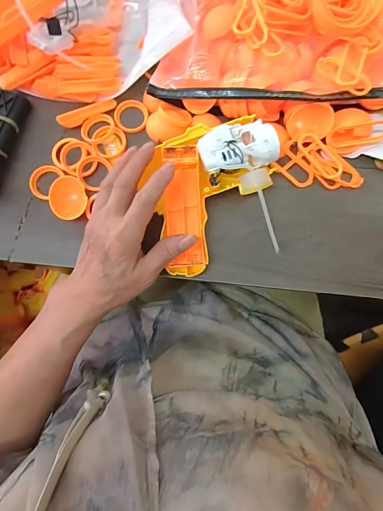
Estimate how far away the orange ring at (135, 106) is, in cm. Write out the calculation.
Endpoints: (113, 116), (148, 116)
Actual size: about 3.7 cm
Size in the image = 148 - 113 = 35 px
Focal length: about 310 px
Distance from the camera = focal length * actual size / size in the image = 310 * 3.7 / 35 = 32.8 cm
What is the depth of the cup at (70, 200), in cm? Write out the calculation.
Endpoints: (67, 175), (67, 220)
Actual size: about 4.4 cm
Size in the image = 220 - 175 = 45 px
Distance from the camera = focal length * actual size / size in the image = 310 * 4.4 / 45 = 30.3 cm
